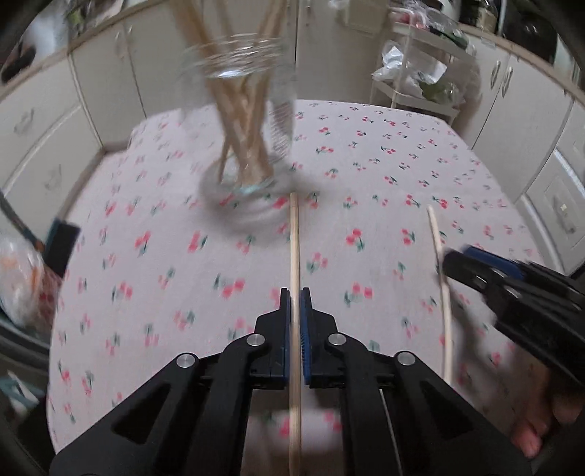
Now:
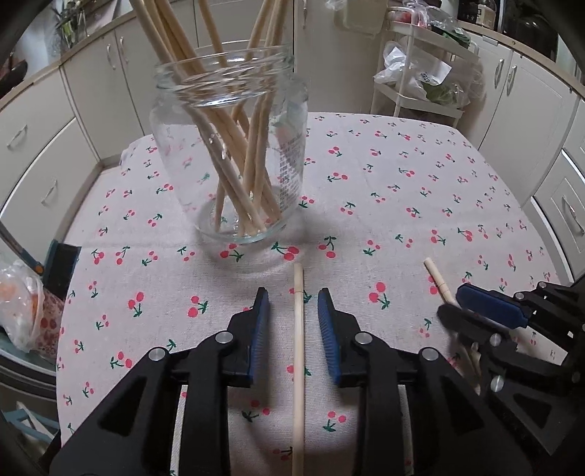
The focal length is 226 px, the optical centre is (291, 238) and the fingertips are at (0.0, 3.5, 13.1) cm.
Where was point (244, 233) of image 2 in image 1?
[241, 184]
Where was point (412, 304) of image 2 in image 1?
[385, 248]
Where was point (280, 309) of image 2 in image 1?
[268, 244]
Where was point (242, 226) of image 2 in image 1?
[241, 177]
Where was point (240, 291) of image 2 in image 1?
[234, 232]
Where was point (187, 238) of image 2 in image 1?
[192, 190]
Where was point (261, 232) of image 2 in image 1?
[256, 184]
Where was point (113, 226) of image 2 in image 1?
[125, 185]
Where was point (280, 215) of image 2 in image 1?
[273, 171]
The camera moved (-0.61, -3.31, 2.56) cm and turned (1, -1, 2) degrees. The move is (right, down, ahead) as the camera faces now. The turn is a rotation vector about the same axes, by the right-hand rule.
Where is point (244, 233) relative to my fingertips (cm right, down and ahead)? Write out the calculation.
Match in image 1: (241, 184)
Lens distortion: small
Without the rotation = (241, 184) rotated by (-1, 1, -2) degrees = (244, 190)
Disparity in y = 190 - 233 = -43 px
Pixels from centre = 190 - 238 = -48 px
Depth = (focal length × move down - pixels from centre × move ahead) / disparity = (226 × (-3.31) - (-48) × 2.56) / (-43) = (-748.06 - (-122.88)) / (-43) = -625.18 / (-43) = 14.5 cm
Right of the camera = (x - centre x) × depth / focal length = (244 - 291) × 14.5 / 226 = -3.0 cm
Down from the camera = (y - centre y) × depth / focal length = (233 - 238) × 14.5 / 226 = -0.3 cm
Offset = (right, down, depth) - fingertips = (-3.0, -0.3, 14.5) - (0.0, 3.5, 13.1) = (-3.0, -3.8, 1.4) cm
Would the fingertips close on that exact spot? no
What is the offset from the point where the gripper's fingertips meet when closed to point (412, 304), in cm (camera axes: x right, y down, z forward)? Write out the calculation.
Match in image 1: (385, 248)
Lens distortion: too large to triangulate
Estimated depth ≈ 12.3 cm
Right of the camera ≈ 7.6 cm
Down from the camera ≈ 4.1 cm
Offset = (right, down, depth) - fingertips = (7.6, 4.1, 12.3) - (0.0, 3.5, 13.1) = (7.6, 0.6, -0.8) cm
Would the fingertips close on that exact spot? no
